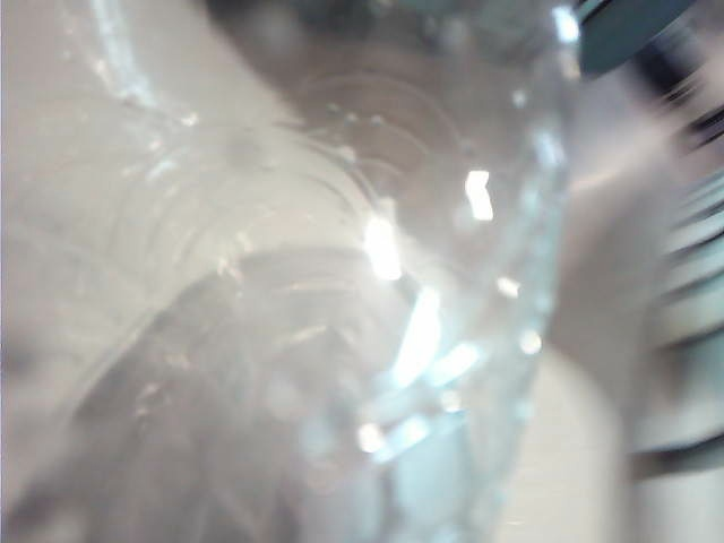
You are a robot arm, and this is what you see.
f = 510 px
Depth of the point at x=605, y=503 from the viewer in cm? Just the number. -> 36.7
